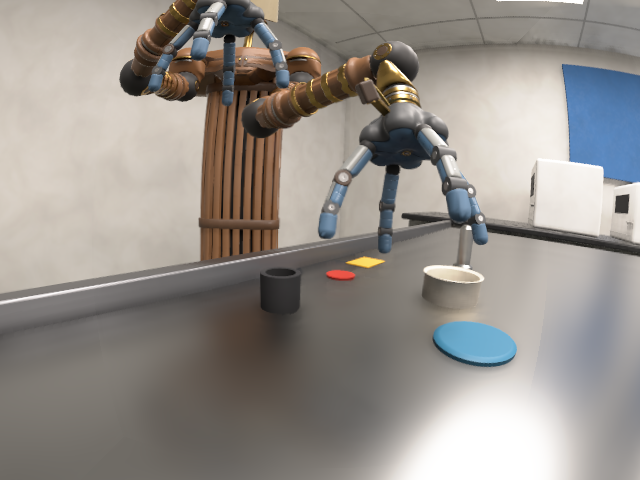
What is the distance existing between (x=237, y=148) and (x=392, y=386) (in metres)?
1.140

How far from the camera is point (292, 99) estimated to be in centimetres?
53.2

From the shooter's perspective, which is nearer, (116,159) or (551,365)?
(551,365)

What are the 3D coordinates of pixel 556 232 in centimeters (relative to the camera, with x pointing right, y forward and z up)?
(170.3, 161.1, 5.4)

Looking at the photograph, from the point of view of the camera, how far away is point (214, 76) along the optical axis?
1.111 meters

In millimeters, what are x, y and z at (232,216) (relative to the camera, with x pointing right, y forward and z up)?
(-380, 1222, 102)

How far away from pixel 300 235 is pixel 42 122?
301.1 cm

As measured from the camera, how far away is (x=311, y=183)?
3.648 meters

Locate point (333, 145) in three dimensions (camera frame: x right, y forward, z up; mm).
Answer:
(188, 3904, 1316)

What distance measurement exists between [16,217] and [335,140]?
148.28 inches

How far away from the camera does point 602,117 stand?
6.232 feet

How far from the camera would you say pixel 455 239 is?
3.922 feet

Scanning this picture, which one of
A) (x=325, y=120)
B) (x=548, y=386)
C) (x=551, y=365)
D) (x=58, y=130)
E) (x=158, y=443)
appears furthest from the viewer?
(x=325, y=120)

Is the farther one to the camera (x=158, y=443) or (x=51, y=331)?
(x=51, y=331)

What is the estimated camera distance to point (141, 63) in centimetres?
49.8

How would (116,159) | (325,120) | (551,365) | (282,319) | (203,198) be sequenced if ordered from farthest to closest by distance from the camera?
(325,120), (116,159), (203,198), (282,319), (551,365)

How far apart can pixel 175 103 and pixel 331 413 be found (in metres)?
2.583

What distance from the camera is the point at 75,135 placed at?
146.3 cm

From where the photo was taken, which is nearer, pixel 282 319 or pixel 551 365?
pixel 551 365

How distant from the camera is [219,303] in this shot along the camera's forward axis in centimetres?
39.1

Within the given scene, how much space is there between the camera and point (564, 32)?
1.786m

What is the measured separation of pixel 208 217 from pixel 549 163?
2350 mm

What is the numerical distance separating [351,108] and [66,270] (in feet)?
13.026
